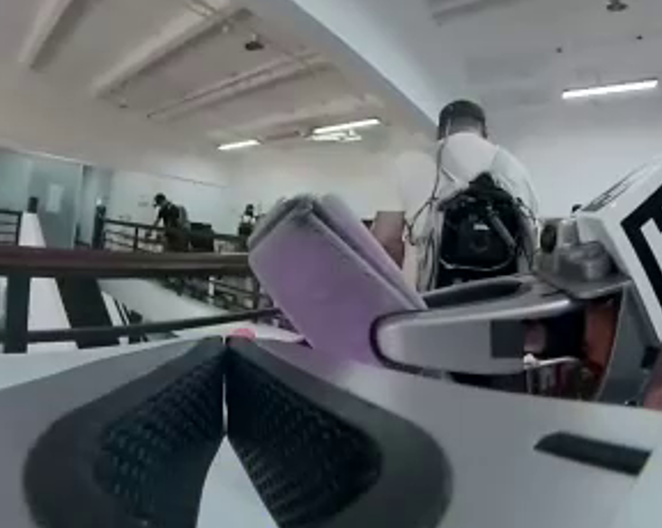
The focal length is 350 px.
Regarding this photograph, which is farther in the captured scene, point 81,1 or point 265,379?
point 81,1

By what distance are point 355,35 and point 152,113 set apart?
5.078 m

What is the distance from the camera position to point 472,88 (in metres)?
4.710

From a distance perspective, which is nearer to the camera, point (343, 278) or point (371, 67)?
point (343, 278)

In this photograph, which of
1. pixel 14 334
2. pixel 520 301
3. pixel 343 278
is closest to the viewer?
pixel 520 301

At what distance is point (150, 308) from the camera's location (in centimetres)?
440.5

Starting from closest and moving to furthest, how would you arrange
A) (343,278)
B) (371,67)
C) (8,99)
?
(343,278) < (371,67) < (8,99)

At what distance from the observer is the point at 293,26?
5.003ft

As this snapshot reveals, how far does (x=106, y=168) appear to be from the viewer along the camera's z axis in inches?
207.64

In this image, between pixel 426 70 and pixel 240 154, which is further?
pixel 240 154

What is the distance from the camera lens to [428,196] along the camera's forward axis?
112.1 cm

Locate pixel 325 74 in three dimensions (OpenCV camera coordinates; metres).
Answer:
(0.036, -2.624, 4.467)

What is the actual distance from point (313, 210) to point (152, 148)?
20.894 feet

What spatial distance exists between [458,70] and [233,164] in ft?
13.200

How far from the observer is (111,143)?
5226mm

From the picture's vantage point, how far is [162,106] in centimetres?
515.8

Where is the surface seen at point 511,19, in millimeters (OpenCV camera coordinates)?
(2196, -2489, 3254)

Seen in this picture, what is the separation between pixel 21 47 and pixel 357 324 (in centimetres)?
609.7

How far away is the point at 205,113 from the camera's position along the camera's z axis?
552.1 centimetres

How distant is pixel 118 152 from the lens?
5337mm

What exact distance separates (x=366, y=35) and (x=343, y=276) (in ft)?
7.596

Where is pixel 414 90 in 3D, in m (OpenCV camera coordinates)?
(0.760, -1.377, 2.710)

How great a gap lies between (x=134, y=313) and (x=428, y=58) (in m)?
4.928
